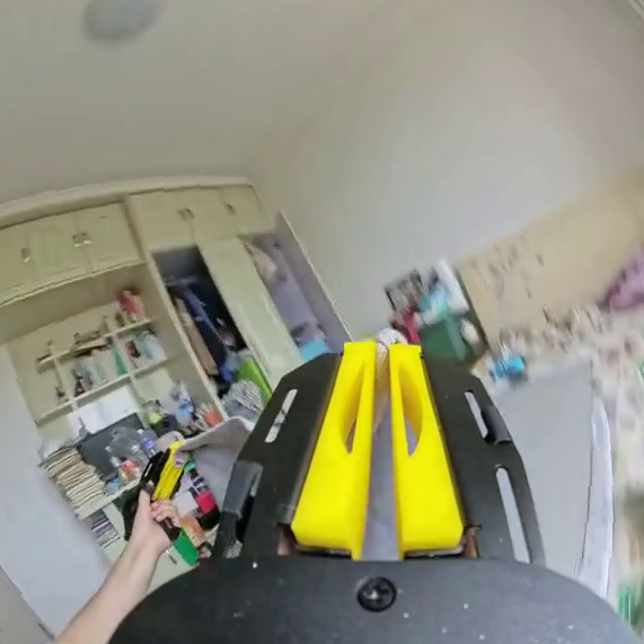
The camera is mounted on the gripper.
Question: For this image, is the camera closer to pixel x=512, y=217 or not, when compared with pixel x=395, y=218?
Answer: Yes.

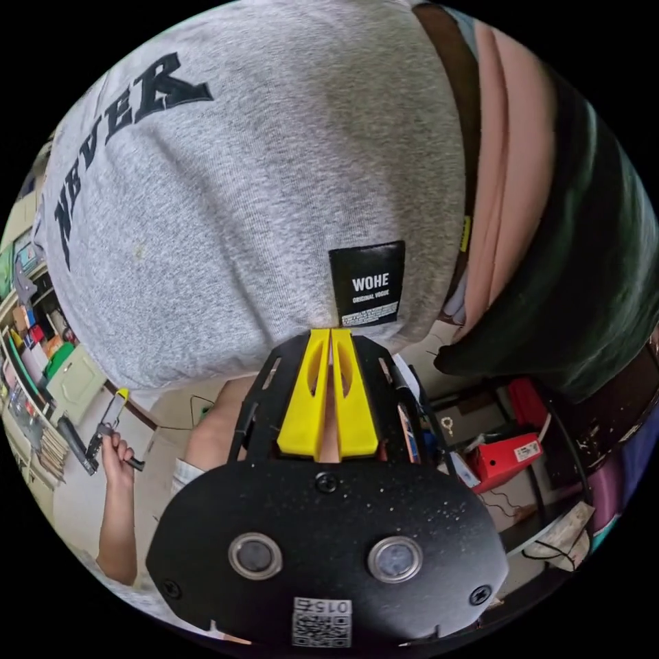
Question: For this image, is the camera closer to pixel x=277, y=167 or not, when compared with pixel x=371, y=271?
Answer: Yes.

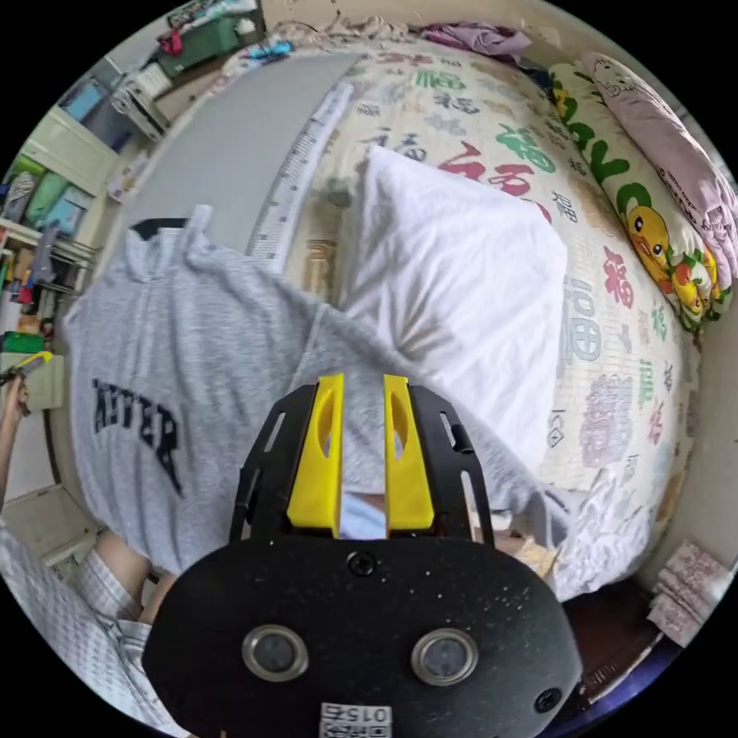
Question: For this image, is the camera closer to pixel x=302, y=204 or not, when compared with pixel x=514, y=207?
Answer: No.

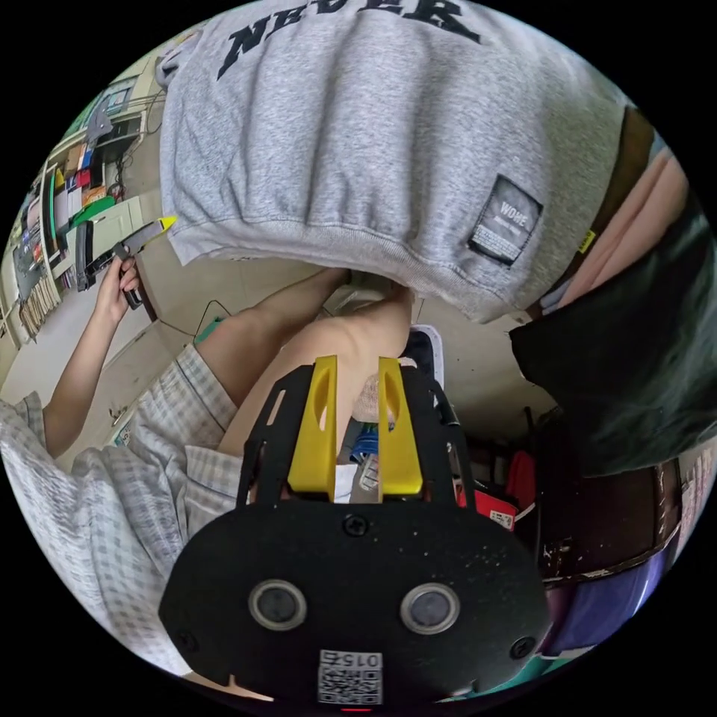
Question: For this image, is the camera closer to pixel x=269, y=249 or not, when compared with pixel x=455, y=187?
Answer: No.

